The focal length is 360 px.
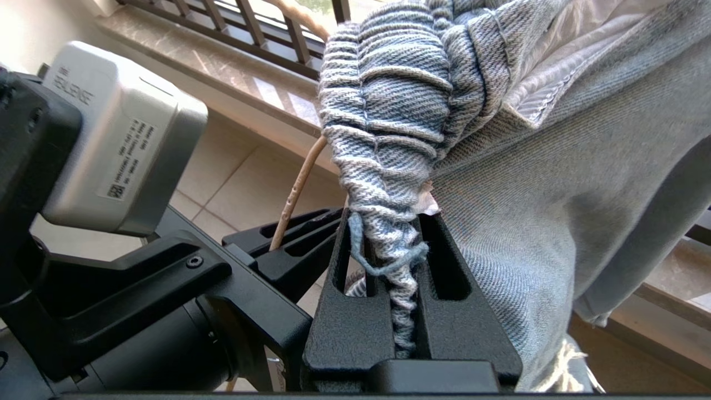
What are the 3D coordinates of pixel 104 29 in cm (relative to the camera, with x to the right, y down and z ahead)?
(-72.4, -49.2, 101.8)

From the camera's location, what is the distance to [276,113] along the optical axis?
2.658 feet

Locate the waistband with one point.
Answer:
[389,111]

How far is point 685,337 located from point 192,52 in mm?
1185

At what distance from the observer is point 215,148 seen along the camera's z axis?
3.669 feet

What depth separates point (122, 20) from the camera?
103.4 cm

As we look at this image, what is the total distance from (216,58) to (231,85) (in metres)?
0.111

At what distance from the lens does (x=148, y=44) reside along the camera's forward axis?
38.10 inches

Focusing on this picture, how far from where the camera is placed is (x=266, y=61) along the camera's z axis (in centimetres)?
85.8

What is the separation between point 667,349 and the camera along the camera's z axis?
633 mm

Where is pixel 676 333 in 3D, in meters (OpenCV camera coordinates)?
(0.520, 0.216, 0.582)

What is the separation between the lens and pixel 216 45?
0.913 meters

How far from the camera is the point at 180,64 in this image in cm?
92.0
